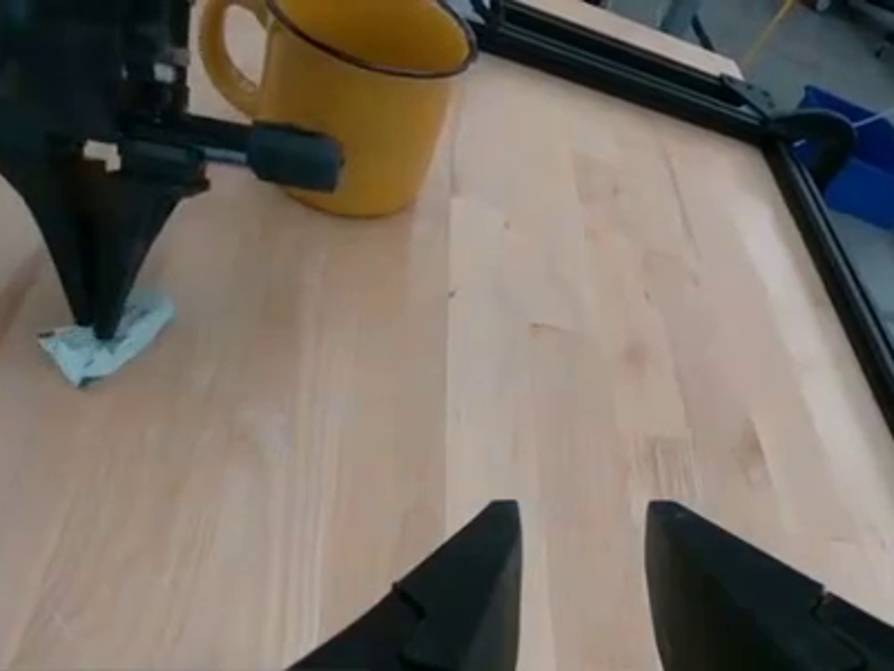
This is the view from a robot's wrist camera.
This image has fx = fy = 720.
L/R of the yellow mug w.r.t. gripper - Left.
axial distance tip to the yellow mug - 11.1 inches.
Tool tip up/down in camera frame to the yellow mug - Up.
